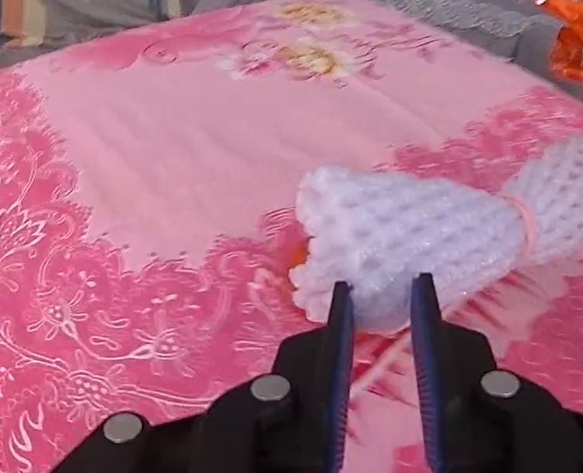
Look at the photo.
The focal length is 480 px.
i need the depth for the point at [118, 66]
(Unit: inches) 18in
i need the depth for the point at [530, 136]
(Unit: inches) 17in
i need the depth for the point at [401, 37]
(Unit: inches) 23in
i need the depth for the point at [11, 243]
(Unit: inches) 11in
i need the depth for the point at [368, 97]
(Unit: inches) 18in
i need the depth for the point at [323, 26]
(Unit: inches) 23in
